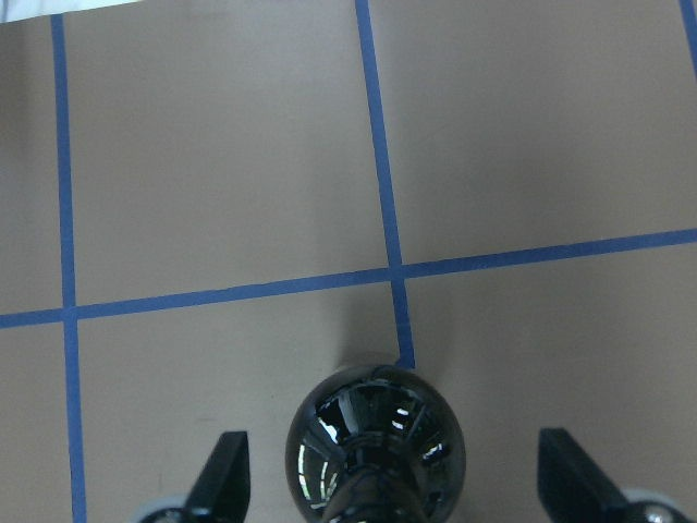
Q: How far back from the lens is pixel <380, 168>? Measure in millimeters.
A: Around 374 mm.
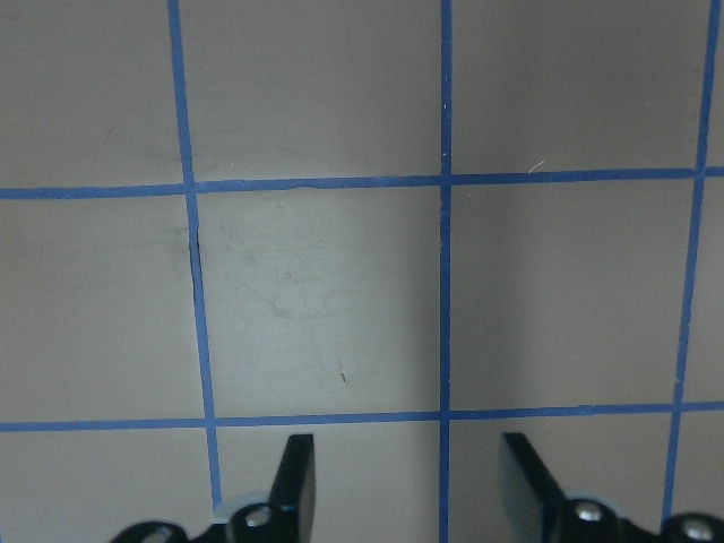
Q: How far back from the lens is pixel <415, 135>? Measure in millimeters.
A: Around 484 mm.
